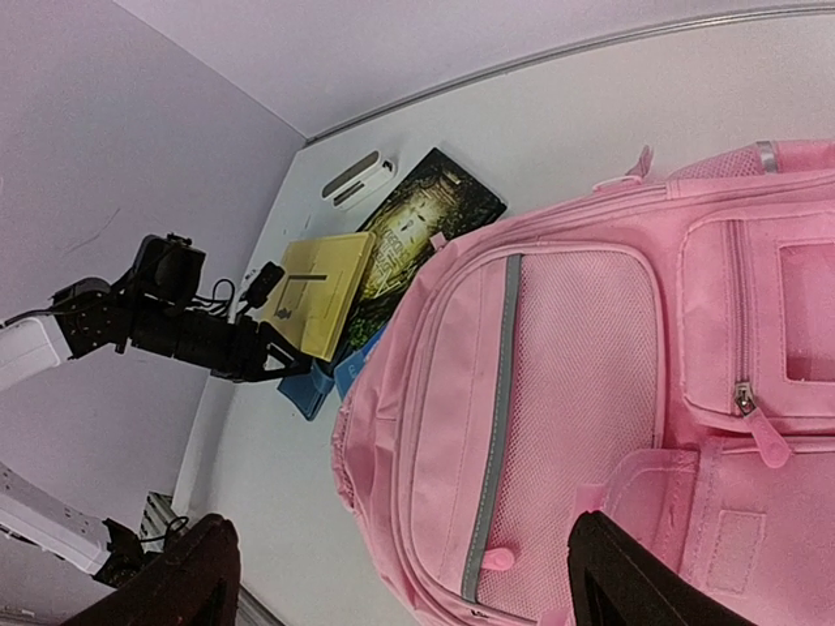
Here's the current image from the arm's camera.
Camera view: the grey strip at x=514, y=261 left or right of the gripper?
From the hand's current position, the grey strip at x=514, y=261 is to the right.
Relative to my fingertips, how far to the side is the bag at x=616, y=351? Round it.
The off-center distance of the bag from the gripper centerline is 11cm right.
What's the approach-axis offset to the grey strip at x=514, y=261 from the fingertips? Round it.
Along where the gripper points, the separation between its tips and the grey strip at x=514, y=261 is 19cm.
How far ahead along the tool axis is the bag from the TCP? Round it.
The fingertips would draw even with the bag after a forward move of 12cm.
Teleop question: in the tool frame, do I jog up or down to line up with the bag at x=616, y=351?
For pointing at the bag at x=616, y=351, the required vertical shift in the end effector's frame is down.
